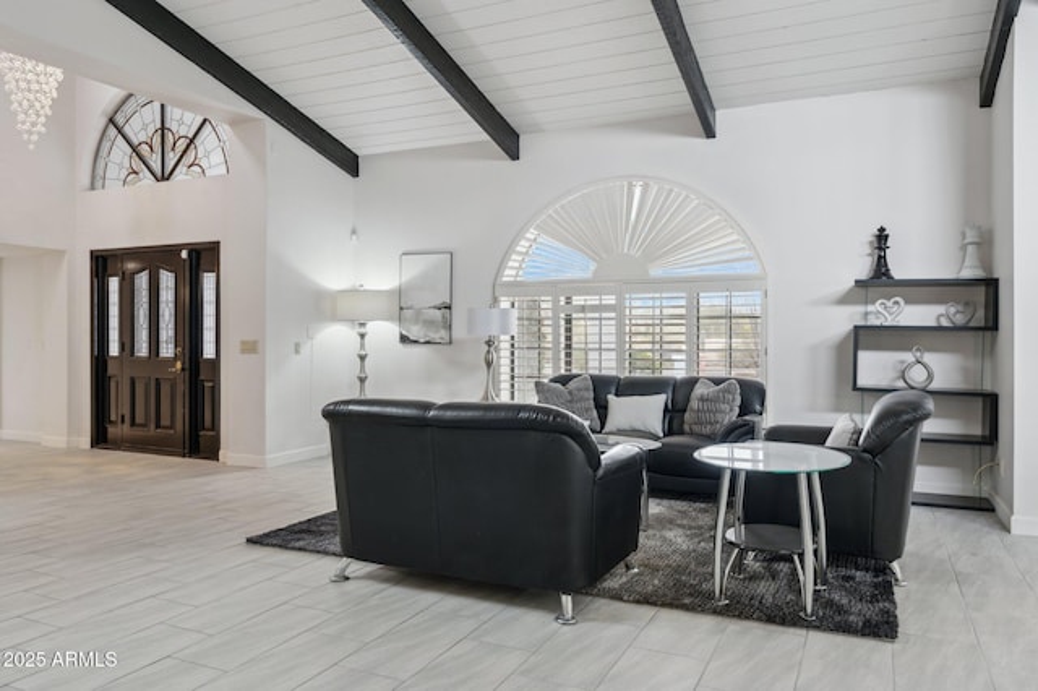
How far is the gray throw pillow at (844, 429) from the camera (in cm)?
383.4
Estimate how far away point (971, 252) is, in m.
5.344
